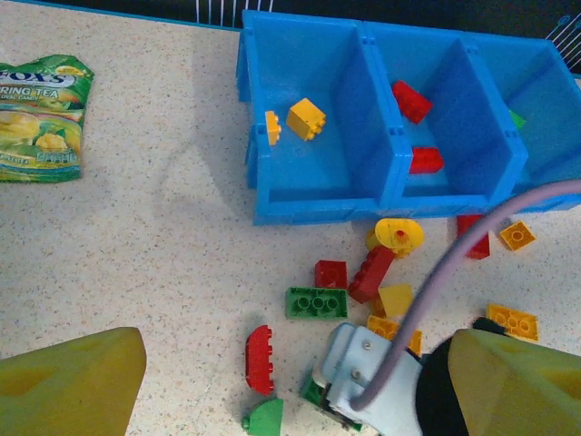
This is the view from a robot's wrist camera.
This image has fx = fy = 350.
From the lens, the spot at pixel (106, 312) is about 0.35 m away.
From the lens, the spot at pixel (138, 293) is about 0.37 m away.
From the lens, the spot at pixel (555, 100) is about 0.51 m away.
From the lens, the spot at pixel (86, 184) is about 0.40 m away.
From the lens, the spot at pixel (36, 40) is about 0.47 m away.
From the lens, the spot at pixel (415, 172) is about 0.50 m away.
